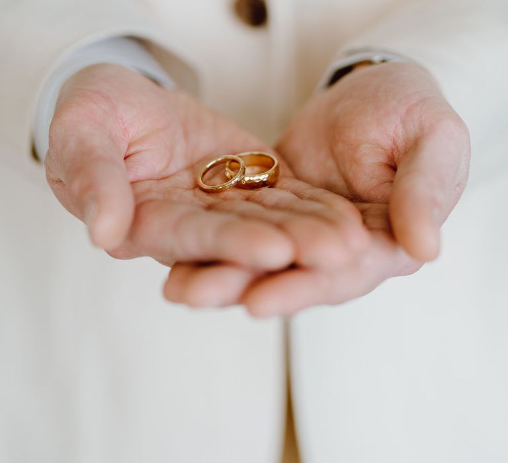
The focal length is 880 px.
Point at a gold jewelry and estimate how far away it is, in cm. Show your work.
Location: (255, 163)
Opposite edges: (225, 170), (278, 168)
Size in pixels = √((278 − 225)² + (170 − 168)²) = 53 px
True size ≈ 2.2 cm
Distance = focal length × true size / size in pixels = 880 × 2.2 / 53 = 36.5 cm
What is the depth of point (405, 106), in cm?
33.2
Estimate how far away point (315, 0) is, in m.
0.45
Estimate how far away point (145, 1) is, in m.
0.46
